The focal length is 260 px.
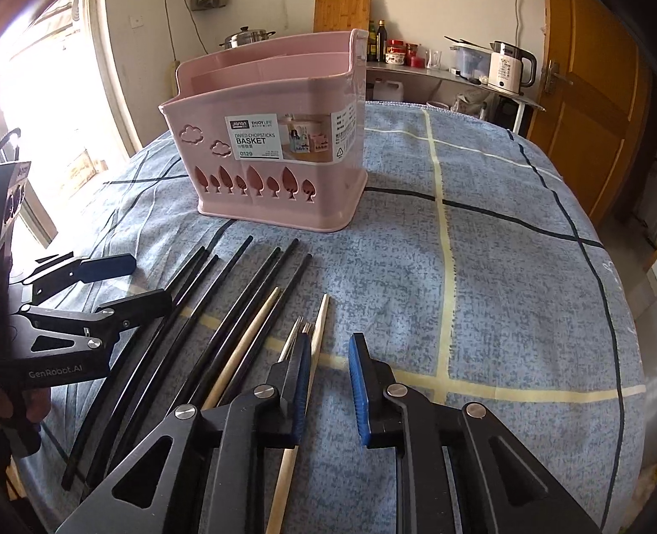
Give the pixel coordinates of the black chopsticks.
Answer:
(170, 356)

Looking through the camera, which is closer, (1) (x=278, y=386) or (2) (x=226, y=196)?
(1) (x=278, y=386)

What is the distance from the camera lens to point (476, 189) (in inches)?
8.52

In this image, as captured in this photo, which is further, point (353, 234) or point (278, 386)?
point (353, 234)

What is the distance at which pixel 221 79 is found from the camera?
15.4 centimetres

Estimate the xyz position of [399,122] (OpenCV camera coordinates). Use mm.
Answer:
(106, -217, 336)

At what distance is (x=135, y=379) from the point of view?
0.381 ft

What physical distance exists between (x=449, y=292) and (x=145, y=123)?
151.4 cm

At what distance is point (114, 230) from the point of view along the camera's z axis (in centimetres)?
21.6

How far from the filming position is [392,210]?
19.9 cm

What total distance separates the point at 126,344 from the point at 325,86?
20.0 cm

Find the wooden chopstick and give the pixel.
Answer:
[317, 344]

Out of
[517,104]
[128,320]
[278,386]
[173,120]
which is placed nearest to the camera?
[278,386]

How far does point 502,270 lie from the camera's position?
15.3cm

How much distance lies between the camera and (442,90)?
1.091 m

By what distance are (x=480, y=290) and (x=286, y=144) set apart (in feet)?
0.497

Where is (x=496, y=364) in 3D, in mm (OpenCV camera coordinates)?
(92, 52, 112)

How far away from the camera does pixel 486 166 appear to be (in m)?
0.251

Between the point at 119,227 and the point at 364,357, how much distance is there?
288mm
